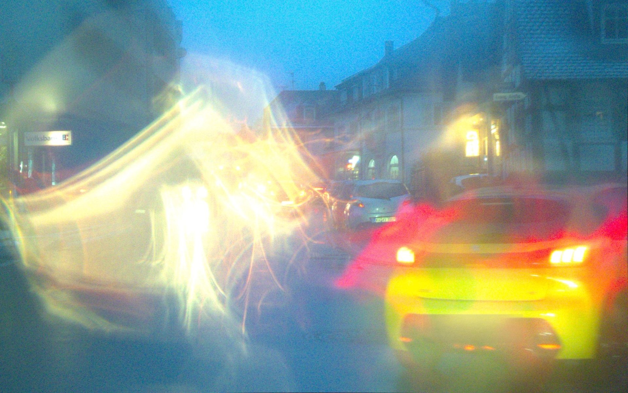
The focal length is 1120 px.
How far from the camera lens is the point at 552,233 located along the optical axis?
7.50m

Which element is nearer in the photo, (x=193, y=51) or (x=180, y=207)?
(x=180, y=207)

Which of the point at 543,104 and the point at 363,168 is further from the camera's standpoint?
the point at 363,168

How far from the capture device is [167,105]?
63.8m

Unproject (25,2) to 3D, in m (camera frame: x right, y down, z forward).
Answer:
(-9.21, -6.04, 35.99)

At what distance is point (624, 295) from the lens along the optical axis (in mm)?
7870

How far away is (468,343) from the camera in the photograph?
7.56 meters

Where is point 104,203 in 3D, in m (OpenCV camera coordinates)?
(-8.92, 0.48, 48.32)

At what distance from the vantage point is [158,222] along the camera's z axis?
4557 centimetres

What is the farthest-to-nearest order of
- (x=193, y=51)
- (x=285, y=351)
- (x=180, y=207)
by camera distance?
(x=193, y=51) → (x=180, y=207) → (x=285, y=351)

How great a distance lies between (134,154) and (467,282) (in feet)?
149

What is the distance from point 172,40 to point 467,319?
57.6 metres

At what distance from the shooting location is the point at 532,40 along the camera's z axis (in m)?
29.8

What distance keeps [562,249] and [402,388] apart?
1.45m

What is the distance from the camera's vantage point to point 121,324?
11947mm

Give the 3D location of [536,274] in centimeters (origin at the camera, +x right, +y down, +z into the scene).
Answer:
(149, 54, 743)

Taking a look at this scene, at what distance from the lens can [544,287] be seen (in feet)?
24.3

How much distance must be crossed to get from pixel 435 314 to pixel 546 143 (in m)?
21.9

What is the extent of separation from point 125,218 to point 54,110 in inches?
395

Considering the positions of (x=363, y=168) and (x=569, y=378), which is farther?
(x=363, y=168)

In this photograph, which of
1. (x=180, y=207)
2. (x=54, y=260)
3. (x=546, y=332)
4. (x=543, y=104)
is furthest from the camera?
(x=180, y=207)

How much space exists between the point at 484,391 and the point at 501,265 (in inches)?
33.3

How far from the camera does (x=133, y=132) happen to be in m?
46.2
